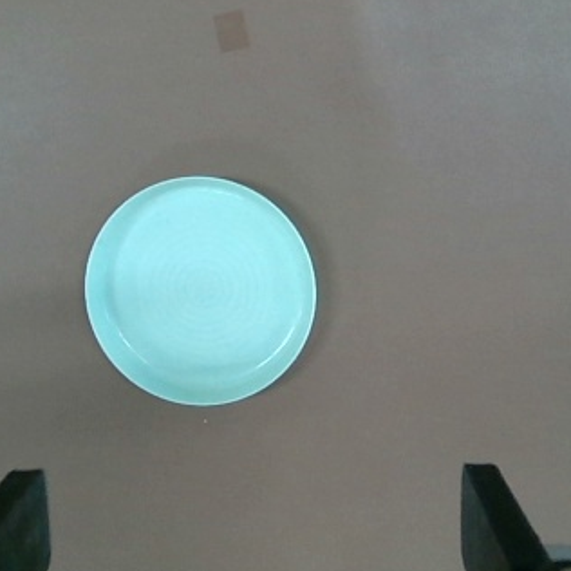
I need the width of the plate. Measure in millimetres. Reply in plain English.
Approximately 186 mm.
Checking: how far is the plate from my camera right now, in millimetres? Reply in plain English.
I'd say 572 mm.
